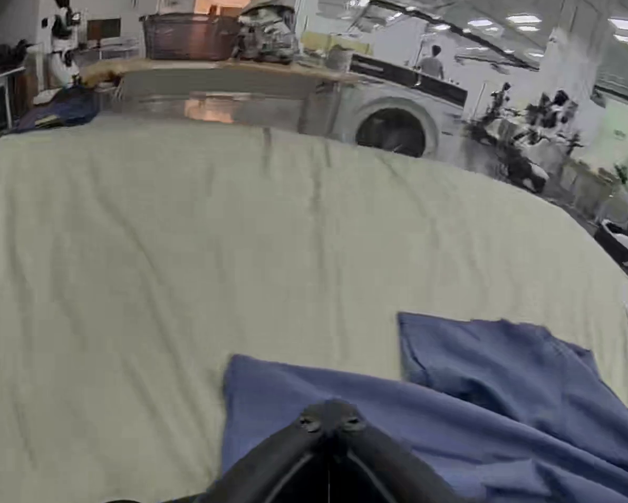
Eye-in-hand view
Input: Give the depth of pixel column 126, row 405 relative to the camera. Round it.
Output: Estimated at 7 in.
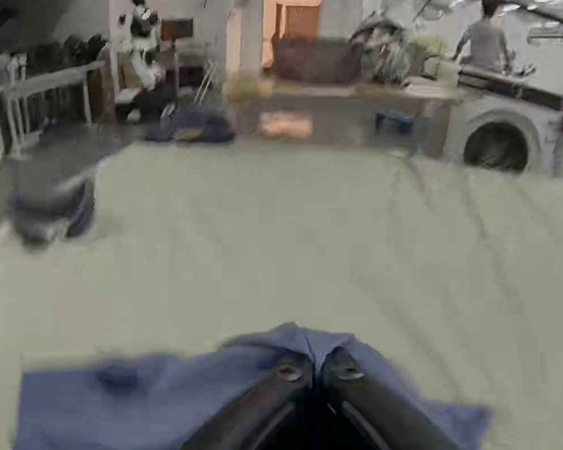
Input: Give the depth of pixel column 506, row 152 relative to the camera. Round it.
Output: Estimated at 51 in.
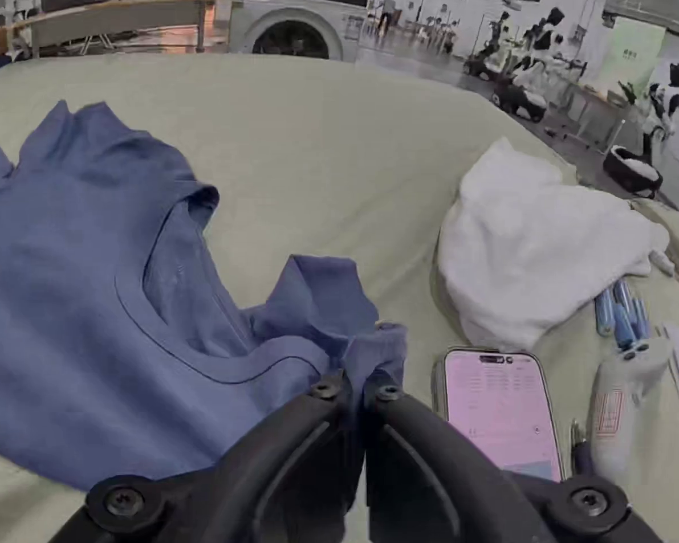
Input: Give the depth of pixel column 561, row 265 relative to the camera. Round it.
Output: Estimated at 10 in.
